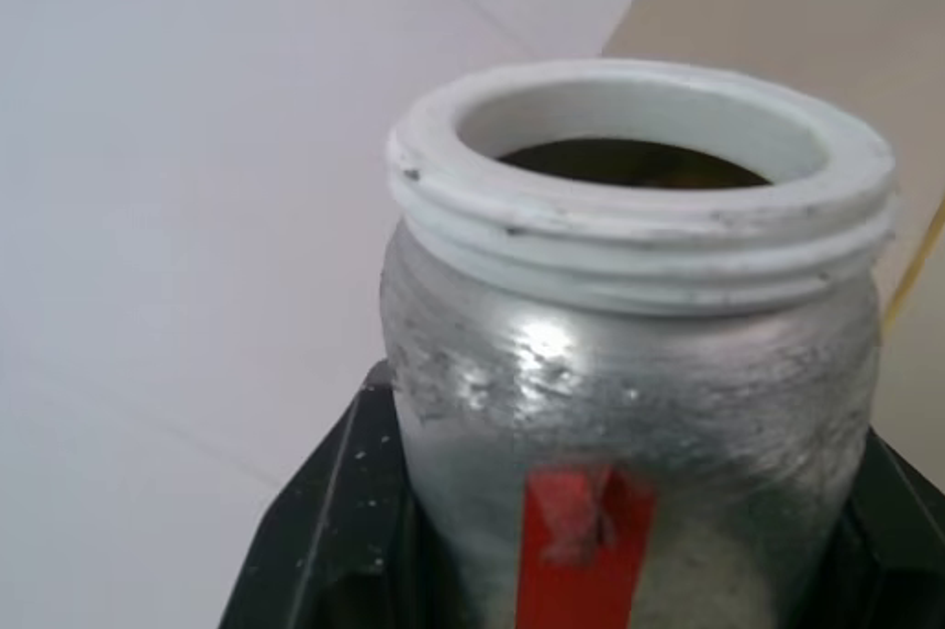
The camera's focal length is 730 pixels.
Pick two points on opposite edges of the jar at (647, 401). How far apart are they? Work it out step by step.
Physical size ≈ 4.0 cm
Edge pixels: (394, 391), (869, 411)
Size in pixels = √((869 - 394)² + (411 - 391)²) = 475 px
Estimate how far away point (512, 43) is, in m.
0.599
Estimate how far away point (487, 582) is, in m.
0.062
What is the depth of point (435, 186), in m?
0.054
